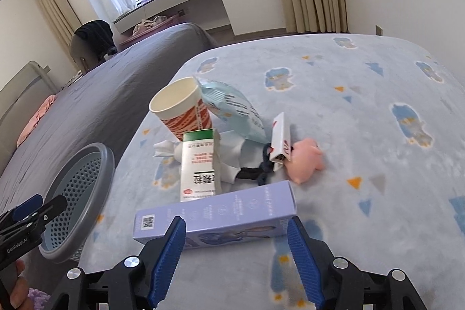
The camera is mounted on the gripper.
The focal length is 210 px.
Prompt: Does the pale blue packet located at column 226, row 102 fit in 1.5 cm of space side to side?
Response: no

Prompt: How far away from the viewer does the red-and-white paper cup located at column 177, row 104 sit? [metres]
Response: 0.220 m or so.

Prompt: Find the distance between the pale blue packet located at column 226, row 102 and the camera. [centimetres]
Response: 20.5 cm or so.

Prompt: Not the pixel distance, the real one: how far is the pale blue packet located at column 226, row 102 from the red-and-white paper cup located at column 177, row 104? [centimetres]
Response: My estimate is 5.9 cm.

